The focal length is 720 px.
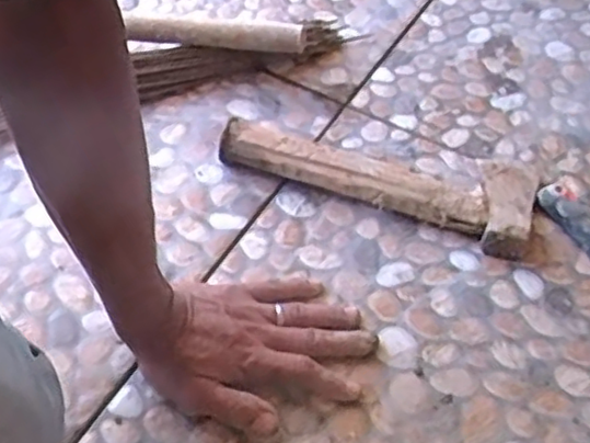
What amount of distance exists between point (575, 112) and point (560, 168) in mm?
79

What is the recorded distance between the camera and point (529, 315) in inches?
21.33

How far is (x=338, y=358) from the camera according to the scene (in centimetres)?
50.3

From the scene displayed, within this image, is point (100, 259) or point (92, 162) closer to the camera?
point (92, 162)

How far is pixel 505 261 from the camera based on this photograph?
0.568m

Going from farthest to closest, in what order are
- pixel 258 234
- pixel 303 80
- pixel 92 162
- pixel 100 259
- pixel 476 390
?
pixel 303 80 > pixel 258 234 > pixel 476 390 > pixel 100 259 > pixel 92 162

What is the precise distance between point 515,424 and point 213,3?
1.704ft

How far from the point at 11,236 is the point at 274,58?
28.7 cm

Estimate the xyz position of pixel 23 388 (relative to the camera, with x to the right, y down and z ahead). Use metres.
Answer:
(-0.112, 0.069, 0.298)

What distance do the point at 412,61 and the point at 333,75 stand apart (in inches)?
3.34

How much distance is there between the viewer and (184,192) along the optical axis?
23.63 inches

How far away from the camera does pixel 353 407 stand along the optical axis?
0.491 metres

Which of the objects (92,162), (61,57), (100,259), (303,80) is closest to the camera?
(61,57)

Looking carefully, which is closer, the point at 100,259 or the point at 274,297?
the point at 100,259

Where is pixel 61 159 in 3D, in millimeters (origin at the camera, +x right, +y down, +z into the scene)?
(-123, -33, 381)

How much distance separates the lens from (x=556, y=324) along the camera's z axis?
536 millimetres

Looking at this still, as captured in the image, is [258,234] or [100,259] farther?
[258,234]

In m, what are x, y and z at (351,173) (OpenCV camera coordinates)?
(0.046, -0.039, 0.584)

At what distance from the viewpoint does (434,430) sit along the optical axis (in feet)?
1.590

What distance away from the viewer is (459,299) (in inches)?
21.49

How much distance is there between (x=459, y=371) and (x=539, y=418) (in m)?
0.062

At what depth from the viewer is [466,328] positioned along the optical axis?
531 millimetres

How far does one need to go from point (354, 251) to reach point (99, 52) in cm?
29.0
